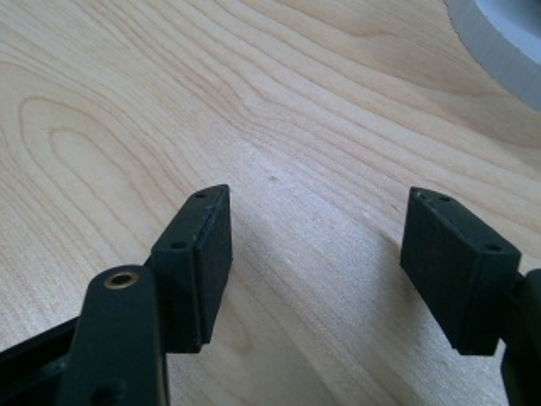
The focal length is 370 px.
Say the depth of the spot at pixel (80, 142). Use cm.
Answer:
About 13.1 centimeters.
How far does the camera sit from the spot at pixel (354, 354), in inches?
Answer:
About 3.7 inches.
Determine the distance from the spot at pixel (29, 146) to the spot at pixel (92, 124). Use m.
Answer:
About 0.022 meters.
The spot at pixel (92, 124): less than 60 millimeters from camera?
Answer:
No.
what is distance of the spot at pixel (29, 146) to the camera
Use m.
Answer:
About 0.132 meters.
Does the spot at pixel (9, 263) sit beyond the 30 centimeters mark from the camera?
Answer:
No.
